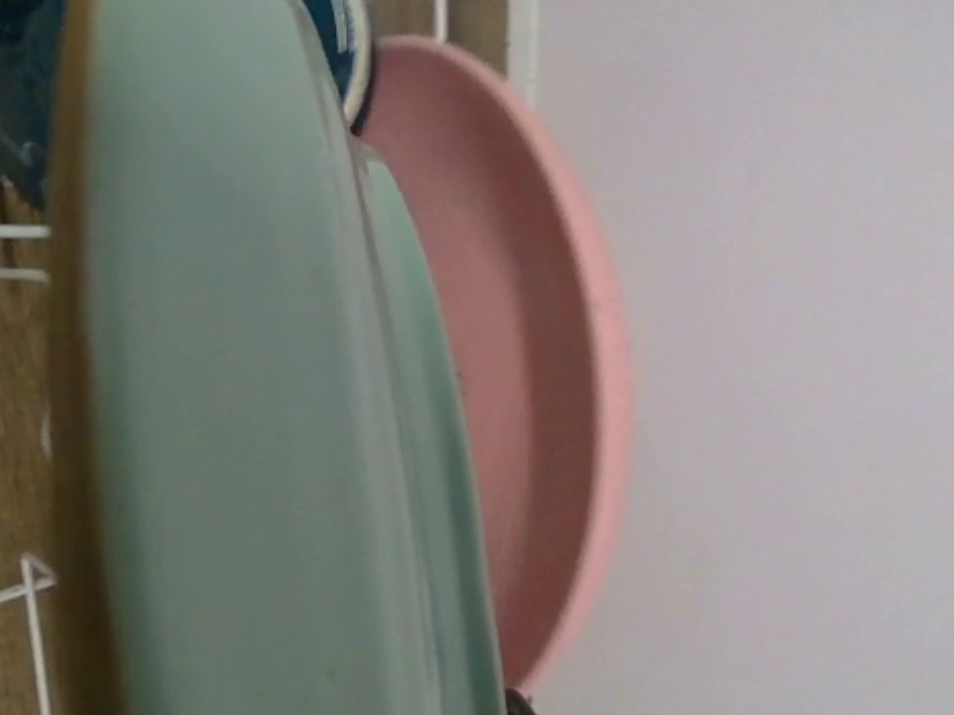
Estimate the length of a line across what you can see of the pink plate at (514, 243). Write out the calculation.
Real size ≈ 13.5 cm
Opposite edges: (448, 46), (593, 602)
Size in pixels = √((593 - 448)² + (602 - 46)²) = 575 px
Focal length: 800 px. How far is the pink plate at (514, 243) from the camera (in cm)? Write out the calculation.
Distance = focal length × real size / size in pixels = 800 × 13.5 / 575 = 18.8 cm
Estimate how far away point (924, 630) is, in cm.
42.2
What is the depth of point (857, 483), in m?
0.424
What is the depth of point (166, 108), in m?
0.064
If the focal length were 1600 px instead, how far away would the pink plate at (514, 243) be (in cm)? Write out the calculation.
Distance = focal length × real size / size in pixels = 1600 × 13.5 / 575 = 37.6 cm
